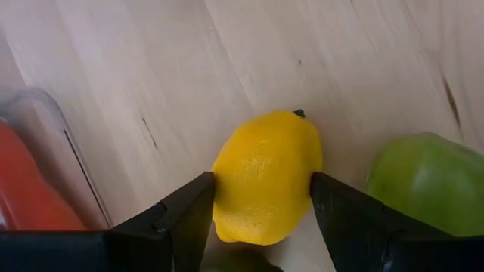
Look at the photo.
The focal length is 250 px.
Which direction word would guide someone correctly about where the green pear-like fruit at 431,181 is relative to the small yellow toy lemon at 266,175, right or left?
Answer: right
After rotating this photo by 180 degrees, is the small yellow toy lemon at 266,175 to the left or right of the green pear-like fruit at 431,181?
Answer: right
